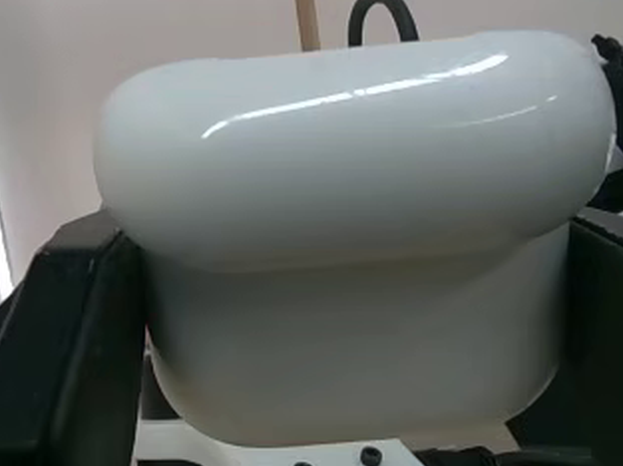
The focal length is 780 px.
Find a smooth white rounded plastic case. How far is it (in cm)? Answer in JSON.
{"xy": [345, 216], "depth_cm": 7.8}
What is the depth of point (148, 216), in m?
0.078
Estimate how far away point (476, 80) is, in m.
0.077
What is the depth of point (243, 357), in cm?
9.3
